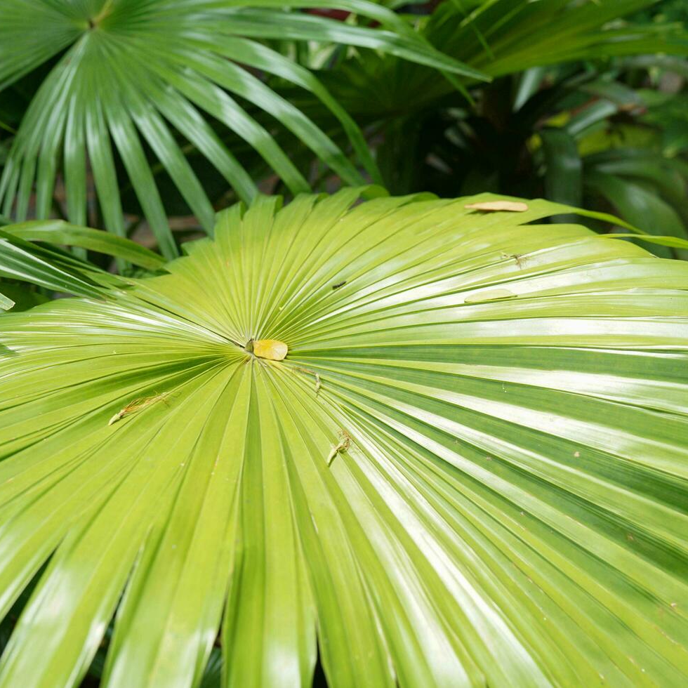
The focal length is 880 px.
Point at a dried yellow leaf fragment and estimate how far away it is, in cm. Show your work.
Position in the image: (498, 206)
Edges: (463, 206), (526, 206)
Size in the image = 526 - 463 = 63 px
True size ~ 5.5 cm
Distance from the camera = focal length * true size / size in the image = 880 * 5.5 / 63 = 76.8 cm
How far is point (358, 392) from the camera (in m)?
0.578
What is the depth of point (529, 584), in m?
0.472
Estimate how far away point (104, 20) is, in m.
0.985
